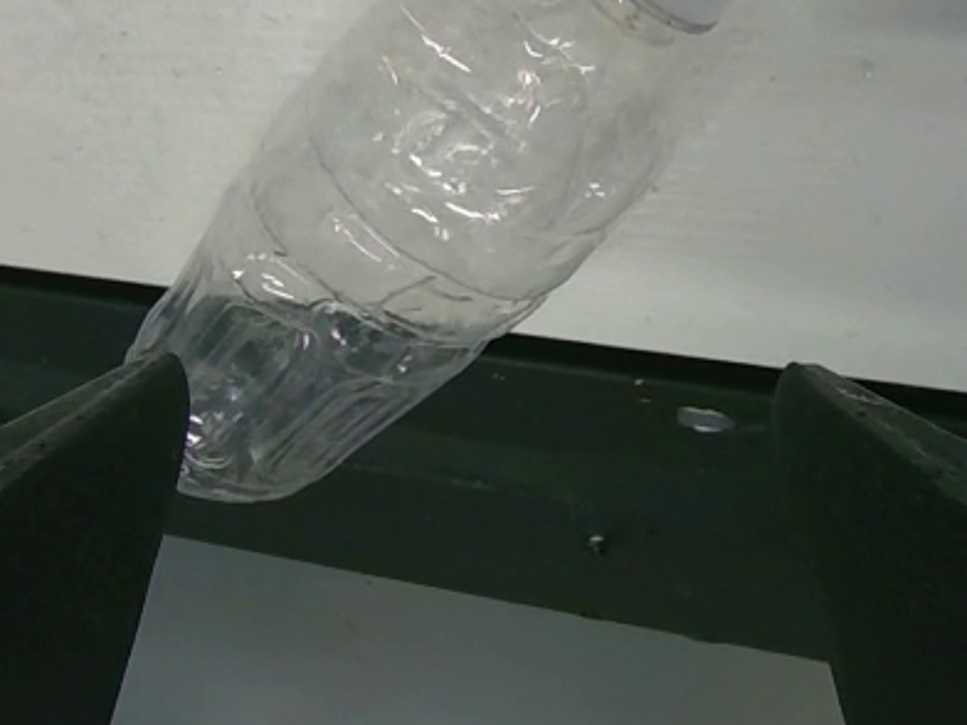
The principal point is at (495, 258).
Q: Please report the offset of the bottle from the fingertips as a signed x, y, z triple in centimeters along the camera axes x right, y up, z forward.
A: (-0.4, 3.8, 3.1)
